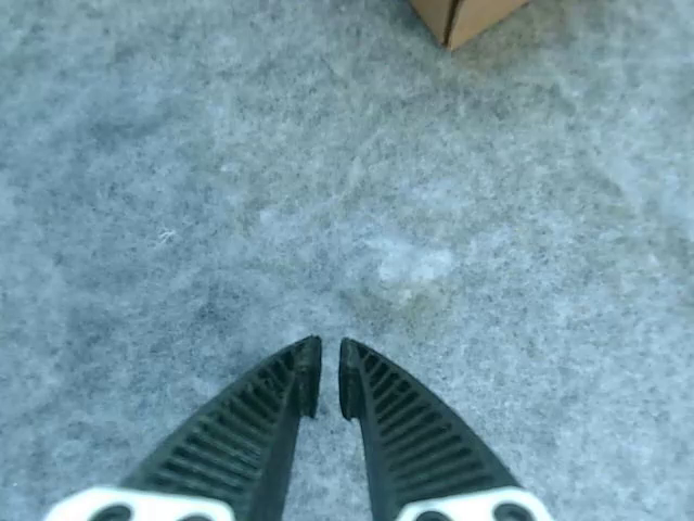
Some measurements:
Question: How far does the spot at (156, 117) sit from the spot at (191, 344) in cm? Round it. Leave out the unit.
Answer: 7

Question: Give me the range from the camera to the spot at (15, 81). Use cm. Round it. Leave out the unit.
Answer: 16

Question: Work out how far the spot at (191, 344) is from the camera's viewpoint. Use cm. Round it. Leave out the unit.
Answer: 14

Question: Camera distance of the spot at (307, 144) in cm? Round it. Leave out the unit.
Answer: 15

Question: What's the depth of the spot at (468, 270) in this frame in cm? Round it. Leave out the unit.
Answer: 14

